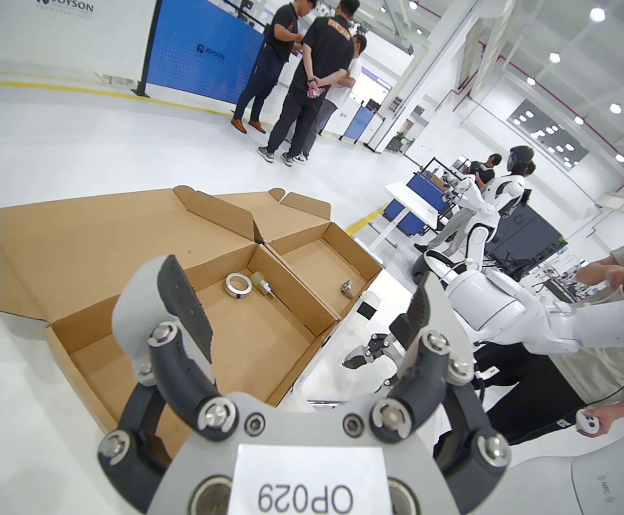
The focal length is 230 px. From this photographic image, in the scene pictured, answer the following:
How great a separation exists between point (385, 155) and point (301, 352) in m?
6.70

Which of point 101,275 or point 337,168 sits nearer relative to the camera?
point 101,275

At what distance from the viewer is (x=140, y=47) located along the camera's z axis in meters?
1.99

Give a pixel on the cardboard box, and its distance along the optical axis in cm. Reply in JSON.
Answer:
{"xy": [97, 364], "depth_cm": 25.0}

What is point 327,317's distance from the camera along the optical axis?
16.80 inches

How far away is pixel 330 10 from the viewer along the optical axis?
6.979ft

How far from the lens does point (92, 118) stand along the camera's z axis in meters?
1.61

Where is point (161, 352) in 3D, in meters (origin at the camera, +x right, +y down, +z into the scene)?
(-0.044, 0.028, 0.071)

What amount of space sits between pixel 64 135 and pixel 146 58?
1.36m

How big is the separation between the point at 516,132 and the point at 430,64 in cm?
269.5

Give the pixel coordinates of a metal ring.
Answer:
(236,284)

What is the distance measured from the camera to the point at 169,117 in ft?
7.29

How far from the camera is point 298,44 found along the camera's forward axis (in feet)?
7.60

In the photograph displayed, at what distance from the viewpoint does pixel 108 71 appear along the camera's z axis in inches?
76.91

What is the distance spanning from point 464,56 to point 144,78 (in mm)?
6461

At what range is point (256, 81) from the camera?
2.65 meters

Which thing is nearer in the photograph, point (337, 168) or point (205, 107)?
point (205, 107)

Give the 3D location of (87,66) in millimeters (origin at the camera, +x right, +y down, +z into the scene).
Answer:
(-1874, -1701, 1810)
